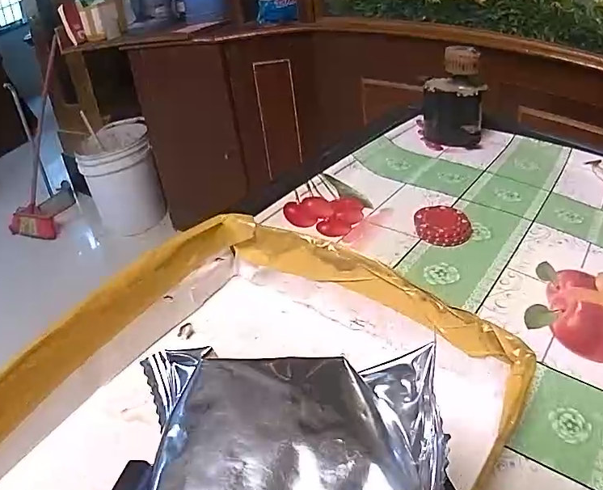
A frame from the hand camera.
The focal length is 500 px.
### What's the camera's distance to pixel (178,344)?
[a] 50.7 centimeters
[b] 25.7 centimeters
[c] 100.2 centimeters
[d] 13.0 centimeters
b

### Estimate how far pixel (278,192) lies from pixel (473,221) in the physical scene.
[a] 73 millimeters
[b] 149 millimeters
b

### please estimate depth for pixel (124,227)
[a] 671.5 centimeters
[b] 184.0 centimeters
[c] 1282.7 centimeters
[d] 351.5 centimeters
b

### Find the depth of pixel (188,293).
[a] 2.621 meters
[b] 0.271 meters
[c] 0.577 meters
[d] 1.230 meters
b

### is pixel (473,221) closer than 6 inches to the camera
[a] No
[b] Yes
a

